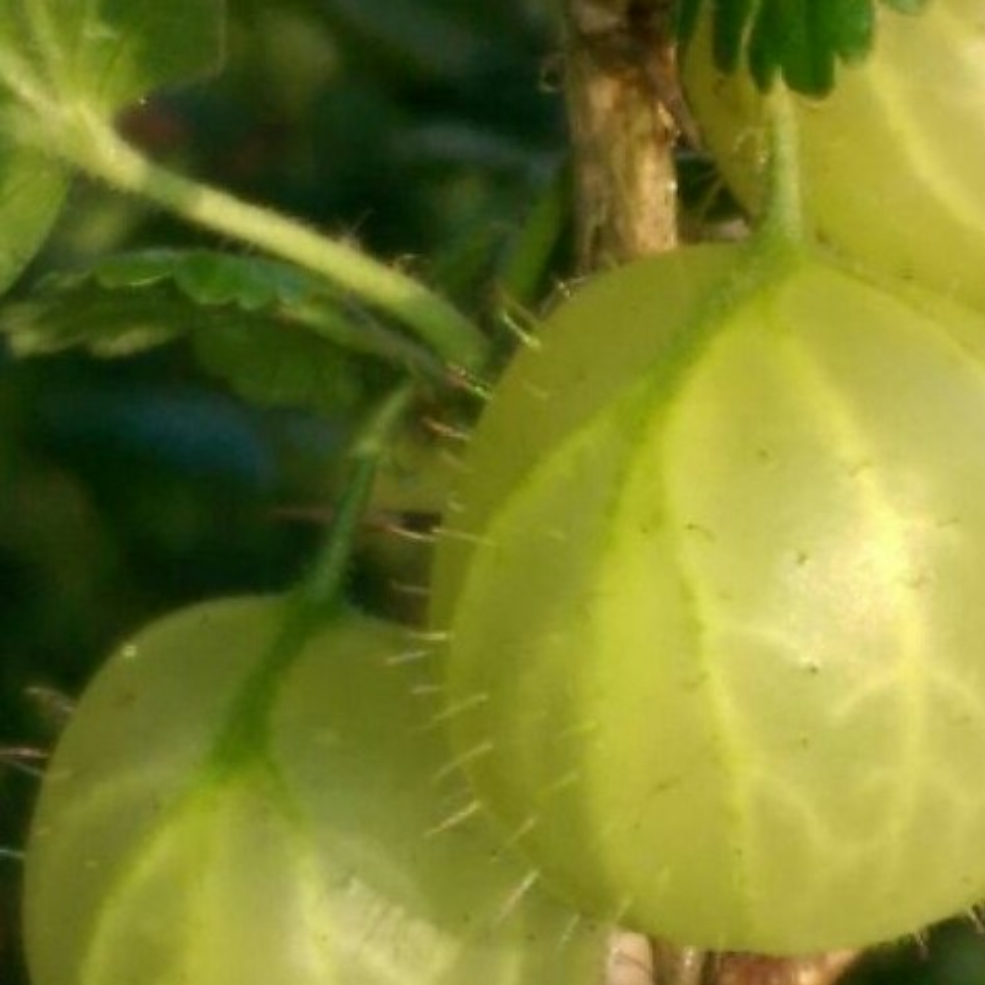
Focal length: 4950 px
Give the depth of the gooseberry near 778,601 relative to the camera.
1: 18.4 centimetres
2: 11.9 centimetres
=> 2
what is distance of the leaf stem near 271,237 to the camera
1: 13.5 centimetres
2: 25.1 centimetres
=> 1
